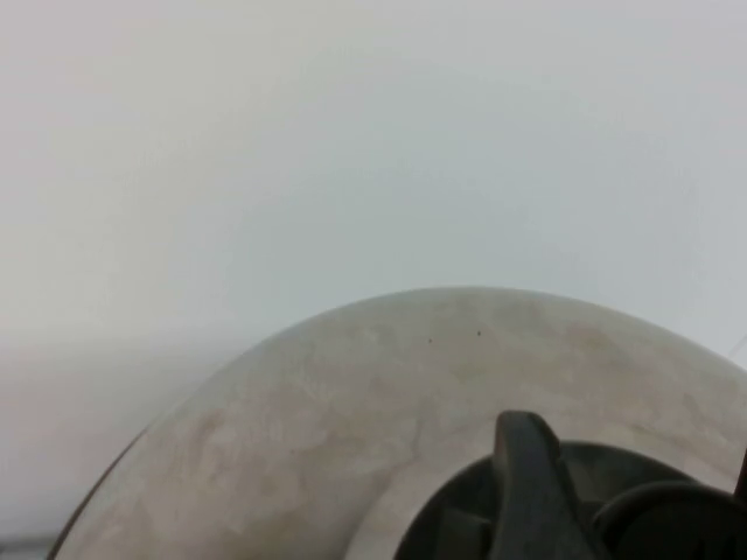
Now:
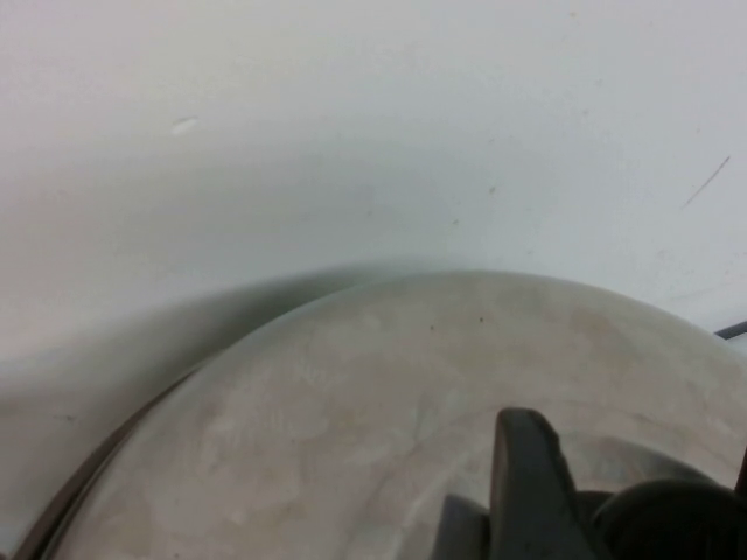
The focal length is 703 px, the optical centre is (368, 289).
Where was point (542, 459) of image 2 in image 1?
on the gripper
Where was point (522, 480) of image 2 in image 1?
on the gripper
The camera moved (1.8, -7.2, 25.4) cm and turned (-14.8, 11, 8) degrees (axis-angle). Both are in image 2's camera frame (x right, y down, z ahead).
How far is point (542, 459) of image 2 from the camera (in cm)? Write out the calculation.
Match in image 1: it moves with the camera, so can't triangulate
Depth ≈ 9.4 cm
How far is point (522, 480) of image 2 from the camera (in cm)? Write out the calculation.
Match in image 1: it moves with the camera, so can't triangulate
Depth ≈ 8.9 cm
